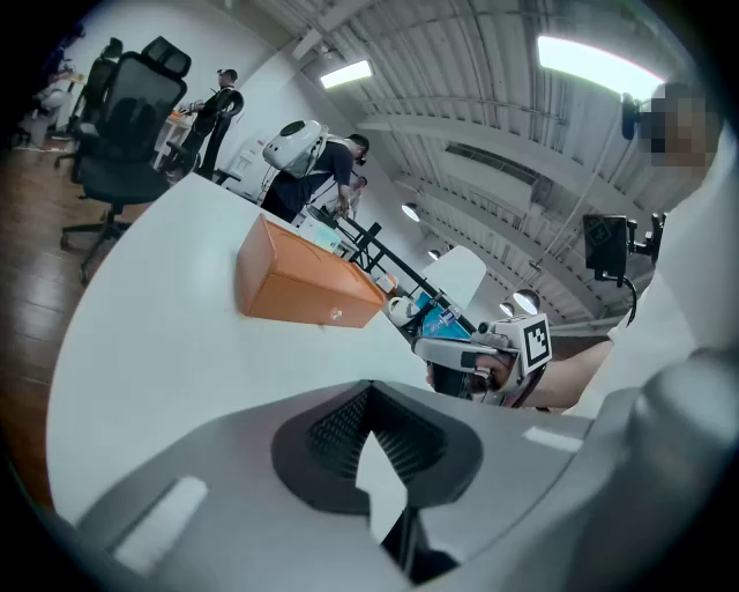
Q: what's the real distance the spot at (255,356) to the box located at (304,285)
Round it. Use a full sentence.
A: The box located at (304,285) lies at a distance from the spot at (255,356) of about 0.10 m.
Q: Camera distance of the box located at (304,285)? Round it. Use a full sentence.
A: The picture puts the box located at (304,285) at a depth of 0.21 m.
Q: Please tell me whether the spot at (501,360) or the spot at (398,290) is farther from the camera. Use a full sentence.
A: In terms of distance to the camera, between the spot at (501,360) and the spot at (398,290) the larger belongs to the spot at (398,290).
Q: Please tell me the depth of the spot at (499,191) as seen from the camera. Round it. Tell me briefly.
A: The depth of the spot at (499,191) is 2.03 m.
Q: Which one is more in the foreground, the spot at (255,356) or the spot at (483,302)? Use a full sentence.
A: Of the spot at (255,356) and the spot at (483,302), nearest the camera position is the spot at (255,356).
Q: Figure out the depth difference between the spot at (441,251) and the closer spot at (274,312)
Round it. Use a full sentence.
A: Depth-wise, the spot at (441,251) exceeds the spot at (274,312) by 4.35 m.
